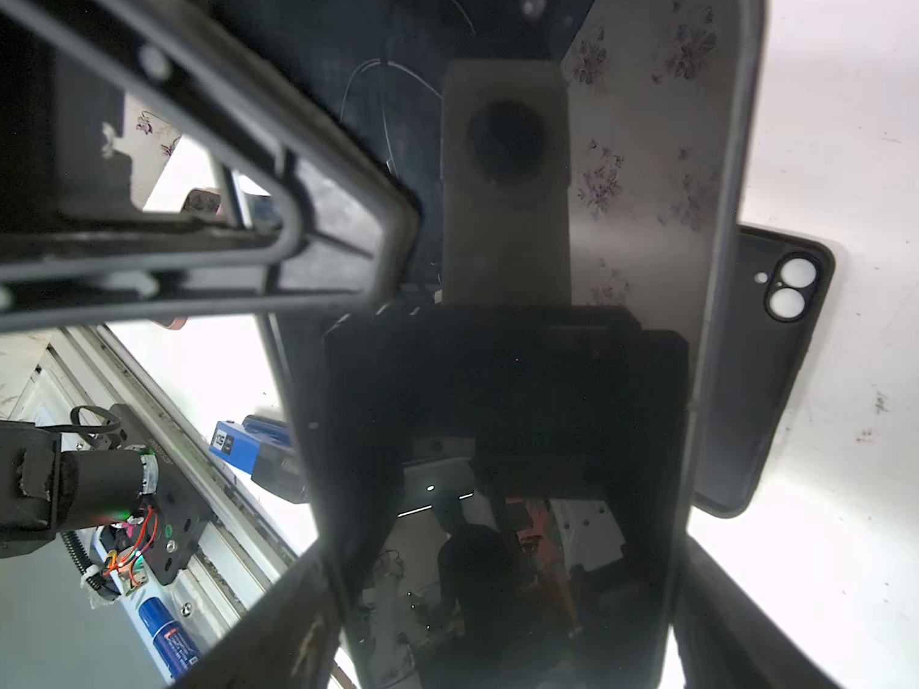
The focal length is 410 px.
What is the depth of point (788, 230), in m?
0.241
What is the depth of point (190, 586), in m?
0.352
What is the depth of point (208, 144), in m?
0.050
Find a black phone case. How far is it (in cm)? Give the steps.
Location: (762, 343)
Edge pixels: (733, 516), (790, 236)
Size in pixels = sqrt((790 - 733)^2 + (516 - 236)^2) = 286 px
True size ≈ 15.0 cm
Distance = focal length * true size / size in pixels = 410 * 15.0 / 286 = 21.5 cm
